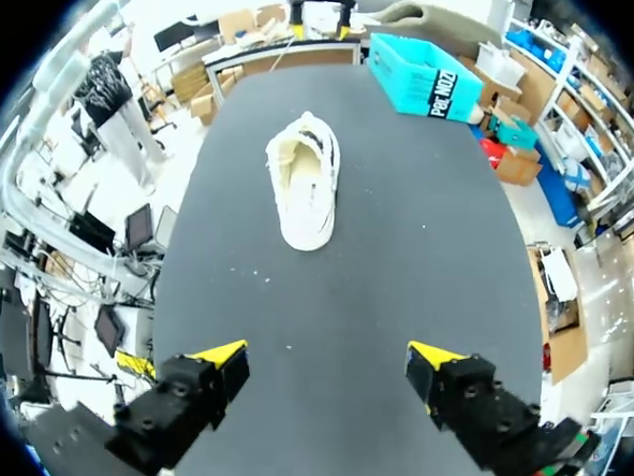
Question: What is the depth value of the spot at pixel x=383, y=202?
Answer: About 14.1 inches

Question: Which sits further from the lens, the spot at pixel x=348, y=176 or the spot at pixel x=281, y=392?
Answer: The spot at pixel x=348, y=176

Question: Give me the direct distance from the spot at pixel x=383, y=202 to the spot at pixel x=273, y=294.
Answer: About 8.9 inches

